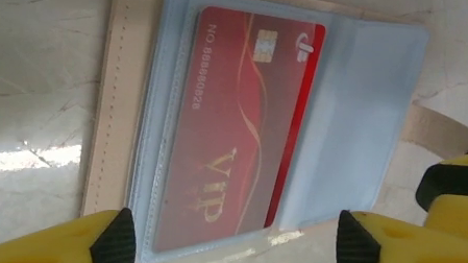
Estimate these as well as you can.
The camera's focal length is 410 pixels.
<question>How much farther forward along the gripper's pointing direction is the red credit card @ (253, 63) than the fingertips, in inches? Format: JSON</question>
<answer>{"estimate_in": 2}</answer>
